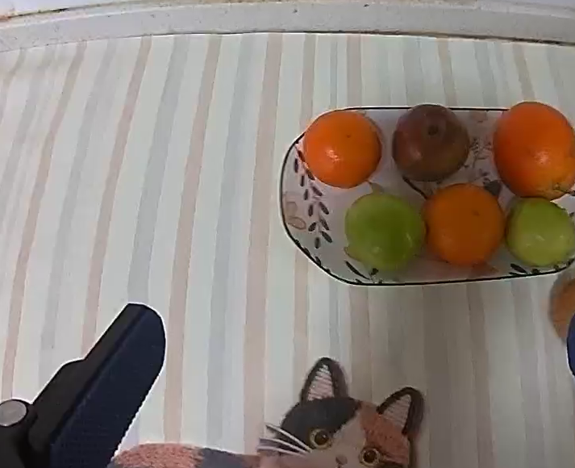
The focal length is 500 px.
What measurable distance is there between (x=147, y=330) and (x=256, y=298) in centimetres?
29.0

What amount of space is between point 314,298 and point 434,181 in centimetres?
14.2

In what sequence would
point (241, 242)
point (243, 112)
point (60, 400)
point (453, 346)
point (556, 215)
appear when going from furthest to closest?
point (243, 112) > point (241, 242) > point (453, 346) > point (556, 215) > point (60, 400)

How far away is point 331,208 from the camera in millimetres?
408

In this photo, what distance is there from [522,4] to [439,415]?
410mm

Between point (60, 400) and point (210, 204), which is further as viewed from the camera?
point (210, 204)

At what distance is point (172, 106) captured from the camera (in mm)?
463

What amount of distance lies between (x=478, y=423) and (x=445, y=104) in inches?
11.52

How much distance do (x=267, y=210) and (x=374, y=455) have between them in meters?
0.22

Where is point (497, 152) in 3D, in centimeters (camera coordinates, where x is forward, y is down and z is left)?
(37.2, -6.4, -17.0)

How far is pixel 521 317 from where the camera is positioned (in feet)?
1.22

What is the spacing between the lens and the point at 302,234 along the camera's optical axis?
38.7 cm

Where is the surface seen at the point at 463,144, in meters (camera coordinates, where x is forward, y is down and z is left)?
(0.371, -0.070, -0.139)

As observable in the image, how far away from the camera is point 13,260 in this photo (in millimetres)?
418

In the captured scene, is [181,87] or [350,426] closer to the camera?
[350,426]

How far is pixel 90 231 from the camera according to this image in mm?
424

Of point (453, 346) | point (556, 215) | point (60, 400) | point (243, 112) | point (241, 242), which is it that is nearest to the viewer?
point (60, 400)

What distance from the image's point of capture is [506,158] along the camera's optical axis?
36.3 cm

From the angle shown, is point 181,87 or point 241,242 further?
point 181,87

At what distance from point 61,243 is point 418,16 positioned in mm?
411

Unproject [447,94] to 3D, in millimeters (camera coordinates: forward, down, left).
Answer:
(449, -135, -154)

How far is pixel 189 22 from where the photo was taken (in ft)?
1.56

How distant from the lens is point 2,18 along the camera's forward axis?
0.47m
